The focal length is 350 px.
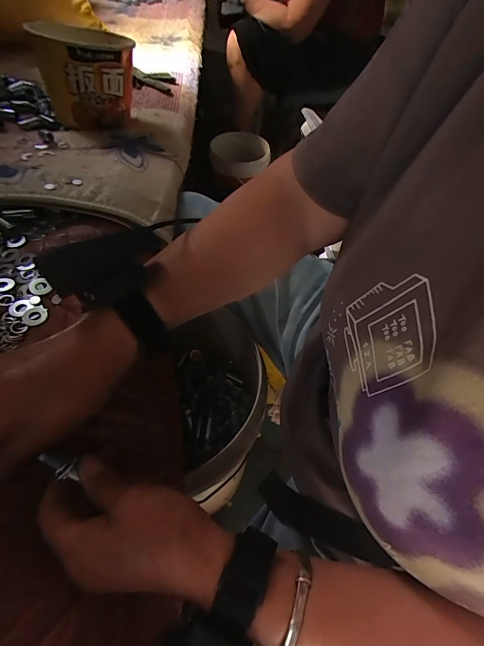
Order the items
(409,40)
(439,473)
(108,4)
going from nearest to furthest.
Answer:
(439,473) < (409,40) < (108,4)

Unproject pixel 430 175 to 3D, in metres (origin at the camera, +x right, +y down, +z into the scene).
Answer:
(0.103, -0.080, 0.189)

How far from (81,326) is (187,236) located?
0.338 ft

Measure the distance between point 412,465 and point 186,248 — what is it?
0.205m

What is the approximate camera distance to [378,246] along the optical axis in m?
0.221

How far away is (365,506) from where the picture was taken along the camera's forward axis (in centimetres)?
20.1

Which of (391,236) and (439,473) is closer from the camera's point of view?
(439,473)

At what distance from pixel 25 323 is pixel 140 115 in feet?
1.523

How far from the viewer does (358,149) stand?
0.762 feet

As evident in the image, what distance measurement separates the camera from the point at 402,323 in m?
0.198

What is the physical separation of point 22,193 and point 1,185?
0.031 meters

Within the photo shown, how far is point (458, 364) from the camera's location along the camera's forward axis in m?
0.154

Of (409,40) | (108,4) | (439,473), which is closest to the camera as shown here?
(439,473)

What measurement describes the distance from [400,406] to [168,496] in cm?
15.4

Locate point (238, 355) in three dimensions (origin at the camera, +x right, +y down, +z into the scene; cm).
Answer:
(-0.4, 5.7, 60.0)

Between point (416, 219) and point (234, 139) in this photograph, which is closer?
point (416, 219)

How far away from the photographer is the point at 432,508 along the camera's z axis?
0.166 m

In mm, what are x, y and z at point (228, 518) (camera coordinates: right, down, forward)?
(-24, 364, 633)

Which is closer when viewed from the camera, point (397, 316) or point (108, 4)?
point (397, 316)

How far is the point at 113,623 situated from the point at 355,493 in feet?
0.537

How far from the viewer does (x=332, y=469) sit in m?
0.287

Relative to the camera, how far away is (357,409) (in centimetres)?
21.5

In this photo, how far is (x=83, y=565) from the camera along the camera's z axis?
0.650 ft
